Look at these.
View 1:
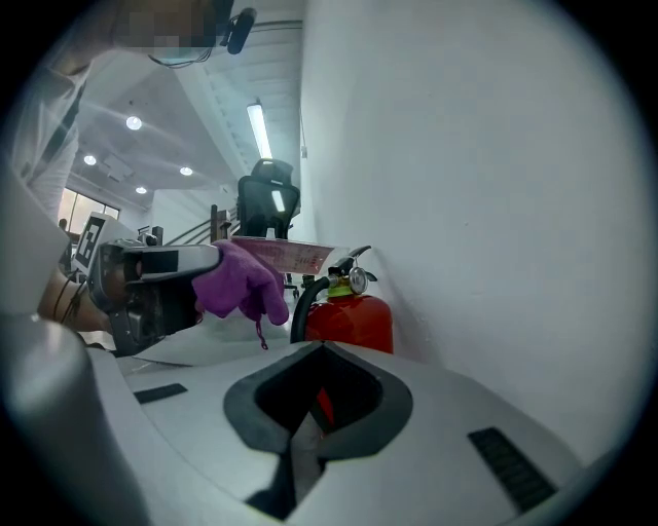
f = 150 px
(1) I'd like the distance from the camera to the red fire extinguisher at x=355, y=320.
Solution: ~6.6 inches
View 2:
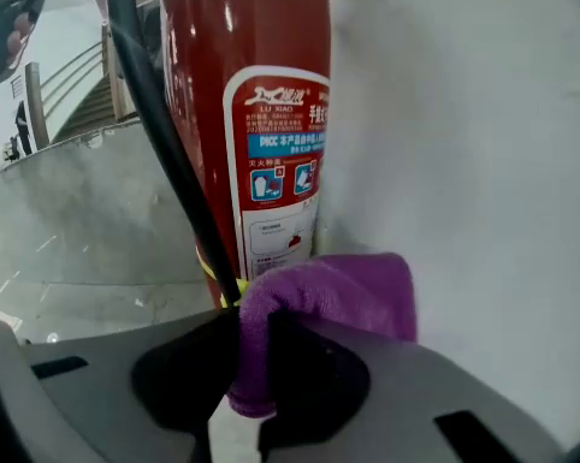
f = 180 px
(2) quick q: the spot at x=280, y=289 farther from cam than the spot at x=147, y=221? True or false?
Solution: false
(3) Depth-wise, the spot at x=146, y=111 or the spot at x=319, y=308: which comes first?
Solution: the spot at x=146, y=111
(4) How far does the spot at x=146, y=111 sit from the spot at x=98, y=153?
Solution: ~7.6 inches
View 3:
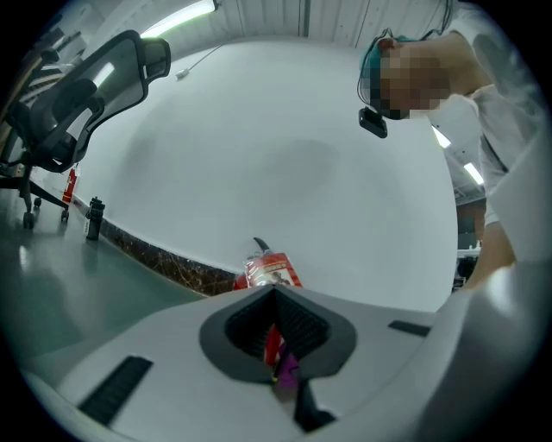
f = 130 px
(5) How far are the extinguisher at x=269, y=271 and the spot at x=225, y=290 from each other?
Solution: ~7.9 inches
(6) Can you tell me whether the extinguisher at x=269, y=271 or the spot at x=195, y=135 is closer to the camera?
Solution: the extinguisher at x=269, y=271
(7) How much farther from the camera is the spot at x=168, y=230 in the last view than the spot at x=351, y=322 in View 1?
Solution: 8.5 inches
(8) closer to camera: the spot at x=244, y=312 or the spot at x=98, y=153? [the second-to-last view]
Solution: the spot at x=244, y=312
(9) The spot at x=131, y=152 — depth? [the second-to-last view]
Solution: ~6.2 inches
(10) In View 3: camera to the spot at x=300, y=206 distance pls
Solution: ~15.2 inches
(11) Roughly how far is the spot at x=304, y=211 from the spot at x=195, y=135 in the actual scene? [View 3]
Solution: ~21.5 inches
